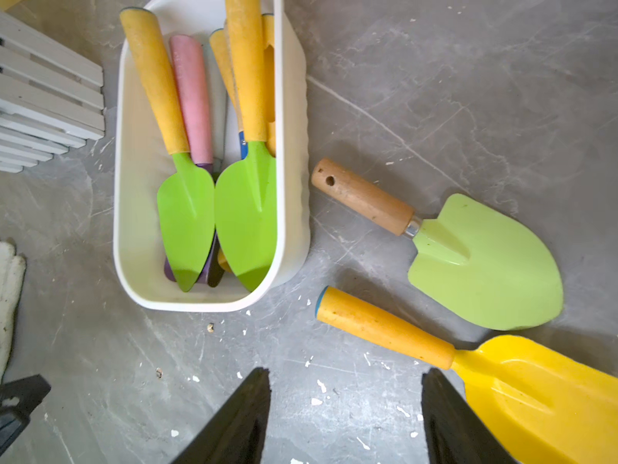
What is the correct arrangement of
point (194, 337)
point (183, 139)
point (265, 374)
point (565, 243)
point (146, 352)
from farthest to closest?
point (146, 352)
point (194, 337)
point (183, 139)
point (565, 243)
point (265, 374)

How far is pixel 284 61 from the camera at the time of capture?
0.19 meters

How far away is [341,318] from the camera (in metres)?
0.19

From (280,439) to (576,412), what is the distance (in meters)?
0.22

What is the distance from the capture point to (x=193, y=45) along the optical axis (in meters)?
0.24

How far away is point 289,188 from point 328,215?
57mm

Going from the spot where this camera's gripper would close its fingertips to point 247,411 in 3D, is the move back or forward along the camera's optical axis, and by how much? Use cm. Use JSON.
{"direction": "back", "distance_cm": 1.8}

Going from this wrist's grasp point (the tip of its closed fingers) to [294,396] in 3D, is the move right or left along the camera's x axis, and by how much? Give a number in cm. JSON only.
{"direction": "left", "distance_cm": 2.3}

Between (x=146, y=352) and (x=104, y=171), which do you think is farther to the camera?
(x=104, y=171)

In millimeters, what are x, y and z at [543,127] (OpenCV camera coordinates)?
(170, -70, 171)

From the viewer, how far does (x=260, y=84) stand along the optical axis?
20.9 cm

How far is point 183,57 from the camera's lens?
23.5cm

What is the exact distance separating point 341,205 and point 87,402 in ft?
1.25

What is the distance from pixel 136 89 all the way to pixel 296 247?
20.5cm

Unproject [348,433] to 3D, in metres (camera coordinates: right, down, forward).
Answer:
(0.034, 0.155, 0.211)

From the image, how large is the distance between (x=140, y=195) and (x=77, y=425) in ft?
0.97

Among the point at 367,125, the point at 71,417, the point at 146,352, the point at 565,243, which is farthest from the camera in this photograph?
the point at 71,417

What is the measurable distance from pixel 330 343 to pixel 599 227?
0.21 m

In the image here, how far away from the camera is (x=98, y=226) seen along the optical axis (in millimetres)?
363

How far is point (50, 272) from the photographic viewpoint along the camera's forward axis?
1.296ft

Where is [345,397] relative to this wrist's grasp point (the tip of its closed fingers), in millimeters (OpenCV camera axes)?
(20, 78, 121)

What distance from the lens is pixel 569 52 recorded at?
0.17 meters

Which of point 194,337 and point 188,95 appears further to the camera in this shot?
point 194,337

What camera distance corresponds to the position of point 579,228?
6.21 inches

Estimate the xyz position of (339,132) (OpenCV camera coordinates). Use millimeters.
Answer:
(29, -82, 232)

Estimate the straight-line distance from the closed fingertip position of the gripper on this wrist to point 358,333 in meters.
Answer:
0.10

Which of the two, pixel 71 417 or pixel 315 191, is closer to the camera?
pixel 315 191
